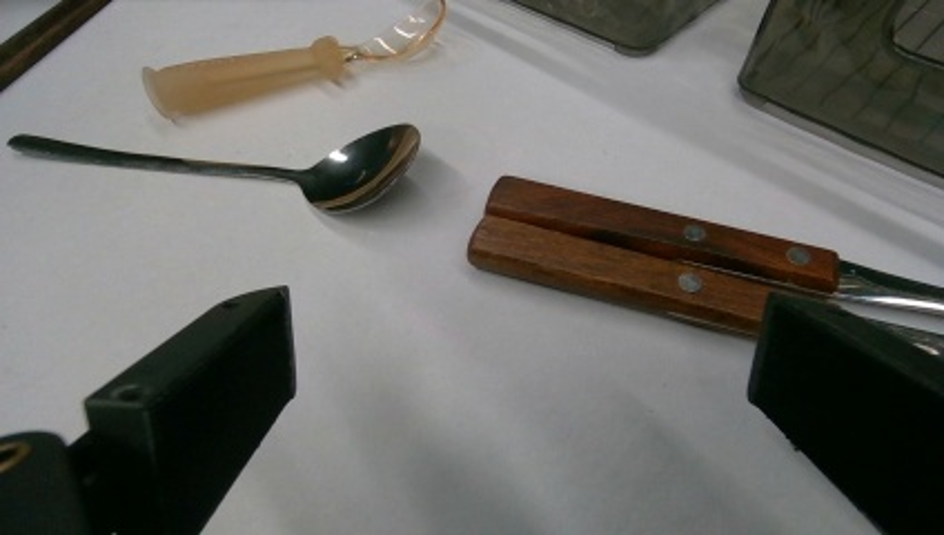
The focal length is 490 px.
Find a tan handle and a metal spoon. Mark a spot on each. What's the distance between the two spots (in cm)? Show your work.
Tan handle: at (192, 88), depth ≈ 19.6 cm
Metal spoon: at (348, 179), depth ≈ 15.5 cm
Gap in the image plane ≈ 8.7 cm
Depth gap = 19.6 - 15.5 = 4.1 cm
Straight-line distance = sqrt(gap in the image plane^2 + depth gap^2) = sqrt(8.7^2 + 4.1^2) = 9.6 cm
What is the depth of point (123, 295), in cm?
15.3
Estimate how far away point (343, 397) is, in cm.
12.7
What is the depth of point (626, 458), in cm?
11.2
